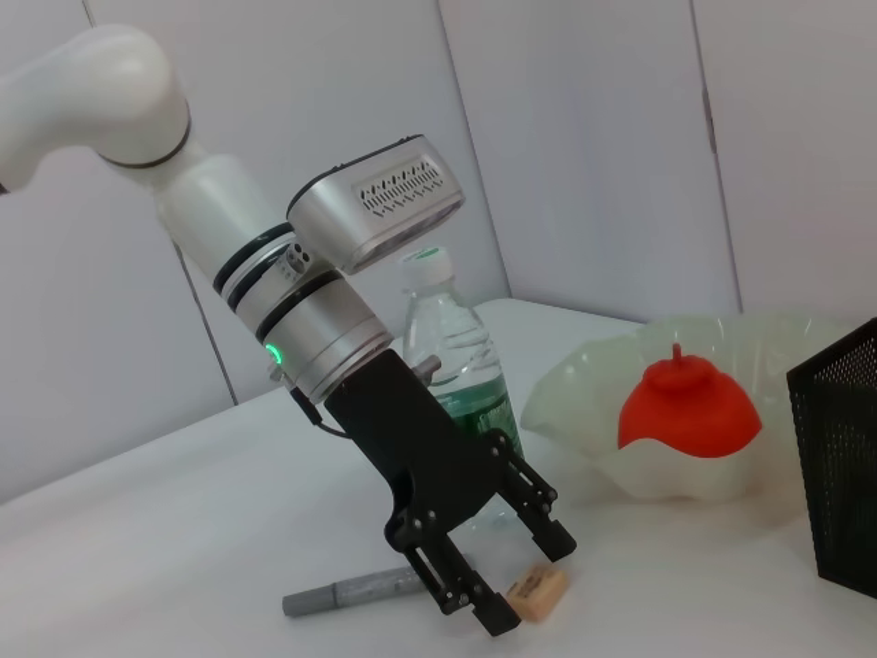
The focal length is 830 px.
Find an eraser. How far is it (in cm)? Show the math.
Location: (536, 594)
Edge pixels: (525, 577), (554, 606)
Size in the image = √((554 - 525)² + (606 - 577)²) = 41 px
Actual size ≈ 2.1 cm
Distance from the camera = focal length · actual size / size in the image = 830 · 2.1 / 41 = 42.5 cm
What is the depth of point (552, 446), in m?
0.610
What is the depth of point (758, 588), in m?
0.412
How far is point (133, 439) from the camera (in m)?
0.885
